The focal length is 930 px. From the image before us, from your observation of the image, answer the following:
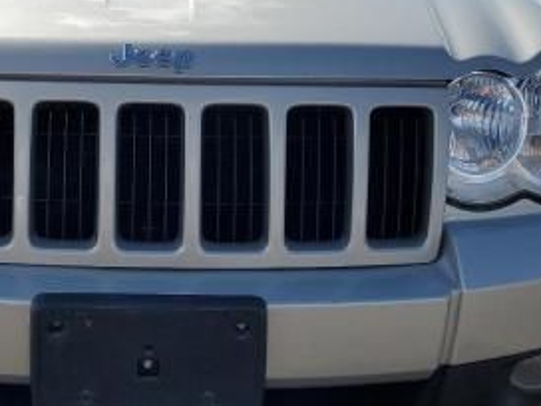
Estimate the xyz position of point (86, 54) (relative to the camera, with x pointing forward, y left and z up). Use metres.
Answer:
(1.67, 0.34, 0.27)

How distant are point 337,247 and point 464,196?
0.28 m

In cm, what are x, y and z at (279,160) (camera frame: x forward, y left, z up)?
(174, -2, 8)

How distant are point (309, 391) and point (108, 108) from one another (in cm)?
72

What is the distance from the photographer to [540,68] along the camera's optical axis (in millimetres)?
1932

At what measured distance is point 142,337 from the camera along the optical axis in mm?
1698

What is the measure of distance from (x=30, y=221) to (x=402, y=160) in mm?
718

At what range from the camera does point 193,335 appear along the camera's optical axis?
171 centimetres

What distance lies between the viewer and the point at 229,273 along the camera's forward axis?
176 cm

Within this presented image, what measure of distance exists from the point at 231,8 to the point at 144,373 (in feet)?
2.38

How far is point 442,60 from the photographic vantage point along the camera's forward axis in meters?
1.82

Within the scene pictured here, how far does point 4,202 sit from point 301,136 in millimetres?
574

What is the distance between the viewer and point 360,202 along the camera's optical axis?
5.84 feet

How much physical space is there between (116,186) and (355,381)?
0.58 m

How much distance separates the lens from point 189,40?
1719 millimetres

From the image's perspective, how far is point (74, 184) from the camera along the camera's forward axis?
1729 millimetres

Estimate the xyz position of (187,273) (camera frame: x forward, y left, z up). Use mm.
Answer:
(1749, 155, -131)

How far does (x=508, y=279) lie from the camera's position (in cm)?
182
